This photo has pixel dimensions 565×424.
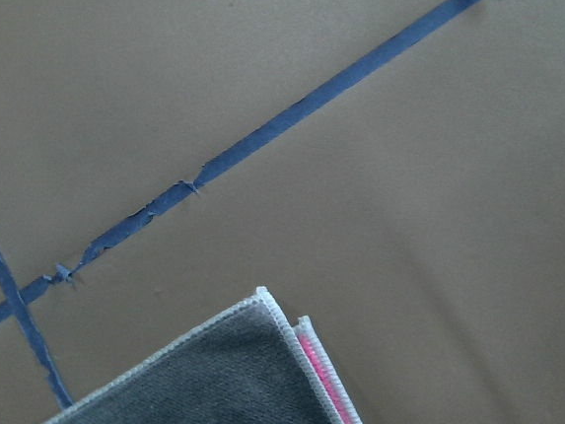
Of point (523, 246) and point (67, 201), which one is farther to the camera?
point (67, 201)

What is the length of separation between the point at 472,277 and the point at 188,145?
0.555ft

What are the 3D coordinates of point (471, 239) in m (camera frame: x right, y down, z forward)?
(0.096, 0.014, 0.235)

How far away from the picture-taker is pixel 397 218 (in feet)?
0.79

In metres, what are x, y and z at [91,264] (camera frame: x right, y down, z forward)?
(-0.113, 0.031, 0.266)

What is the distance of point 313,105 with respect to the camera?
0.831 feet

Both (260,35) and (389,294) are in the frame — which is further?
(260,35)

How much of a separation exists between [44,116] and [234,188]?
0.428 feet

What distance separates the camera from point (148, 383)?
0.823 ft

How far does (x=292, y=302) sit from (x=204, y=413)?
0.08m

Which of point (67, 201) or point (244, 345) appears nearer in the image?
point (244, 345)

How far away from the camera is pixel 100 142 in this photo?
272 millimetres

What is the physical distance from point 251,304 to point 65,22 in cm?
21.0

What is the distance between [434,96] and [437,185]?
48 millimetres

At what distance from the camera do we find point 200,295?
0.25 metres

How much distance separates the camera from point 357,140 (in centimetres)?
24.8

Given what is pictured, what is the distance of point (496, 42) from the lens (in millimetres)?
241

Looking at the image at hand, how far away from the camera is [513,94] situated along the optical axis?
9.35 inches

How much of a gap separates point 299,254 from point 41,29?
21.6 cm

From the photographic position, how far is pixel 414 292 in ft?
0.78

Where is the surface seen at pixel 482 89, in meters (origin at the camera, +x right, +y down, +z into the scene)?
(0.104, -0.064, 0.240)
